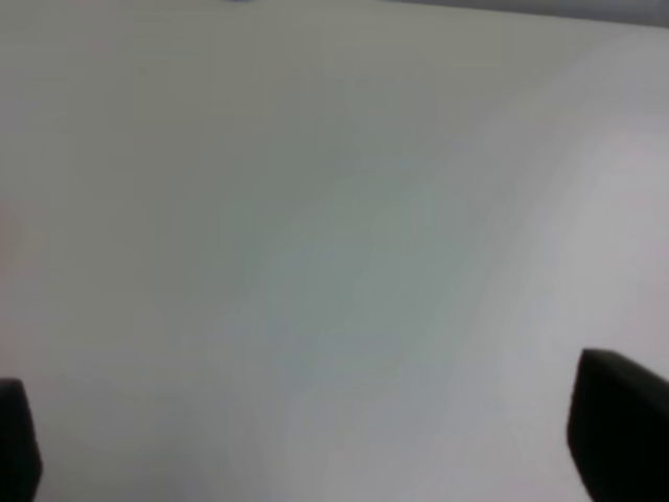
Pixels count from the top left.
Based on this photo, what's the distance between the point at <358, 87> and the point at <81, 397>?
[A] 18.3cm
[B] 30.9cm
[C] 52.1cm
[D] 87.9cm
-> B
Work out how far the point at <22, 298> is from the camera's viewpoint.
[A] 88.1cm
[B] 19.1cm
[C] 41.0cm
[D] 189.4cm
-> C
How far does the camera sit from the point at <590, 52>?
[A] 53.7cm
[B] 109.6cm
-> A
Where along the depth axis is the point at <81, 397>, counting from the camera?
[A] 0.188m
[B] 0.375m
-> B
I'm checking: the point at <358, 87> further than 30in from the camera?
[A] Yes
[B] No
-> B
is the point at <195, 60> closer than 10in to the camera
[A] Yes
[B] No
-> B
